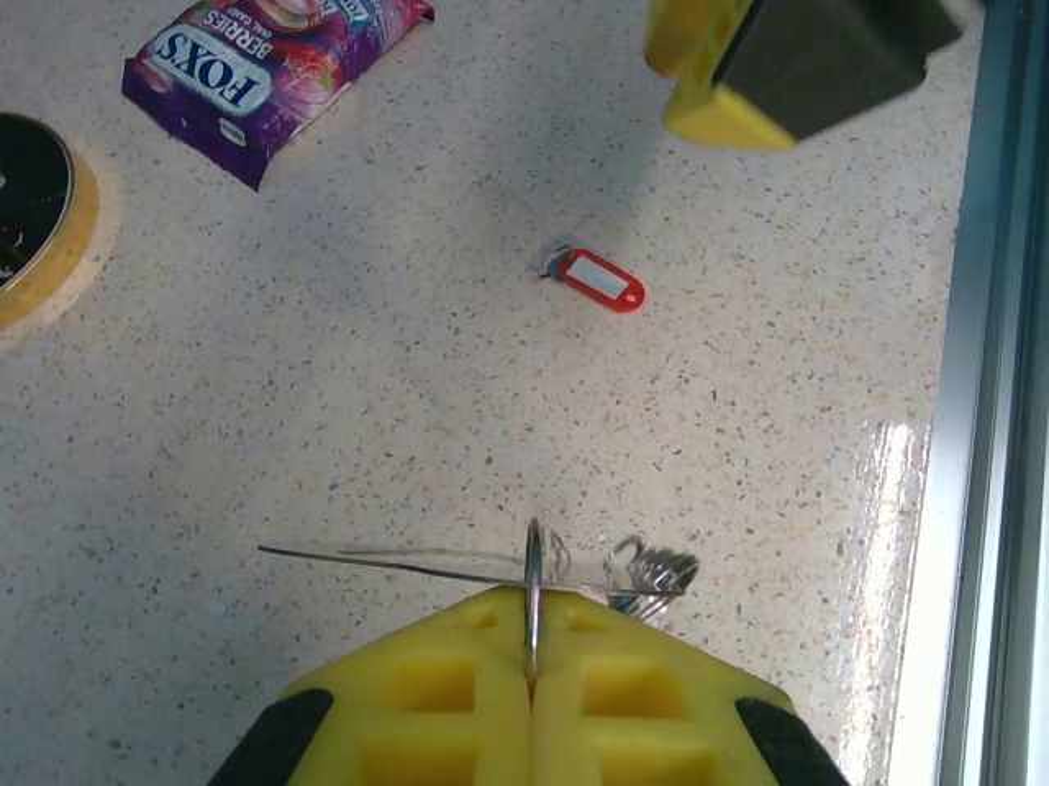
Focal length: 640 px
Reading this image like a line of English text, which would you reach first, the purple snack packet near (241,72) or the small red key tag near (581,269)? the purple snack packet
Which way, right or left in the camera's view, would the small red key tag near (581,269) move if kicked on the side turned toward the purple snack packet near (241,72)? right
